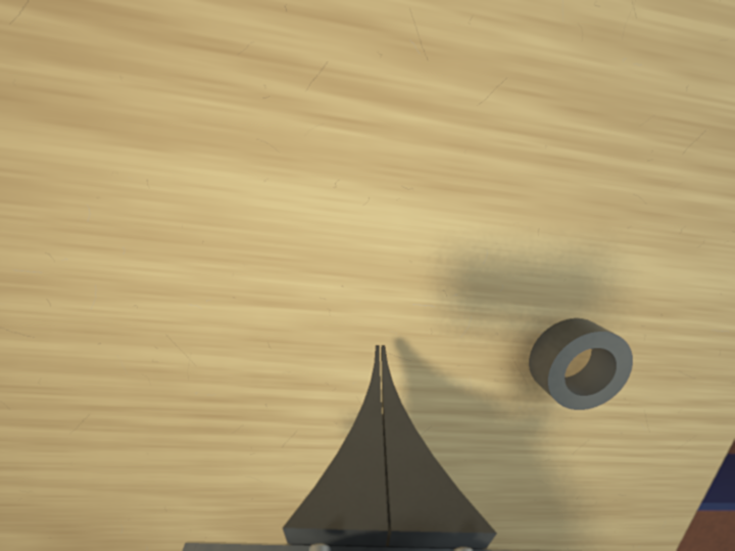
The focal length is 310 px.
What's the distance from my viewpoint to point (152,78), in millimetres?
Roughly 139 millimetres
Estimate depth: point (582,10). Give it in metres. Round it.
Roughly 0.15 metres
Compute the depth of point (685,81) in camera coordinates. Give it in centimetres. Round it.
Roughly 16 centimetres
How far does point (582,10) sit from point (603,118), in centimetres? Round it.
Roughly 5 centimetres
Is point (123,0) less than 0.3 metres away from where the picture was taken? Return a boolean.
True
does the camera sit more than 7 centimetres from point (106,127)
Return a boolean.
True
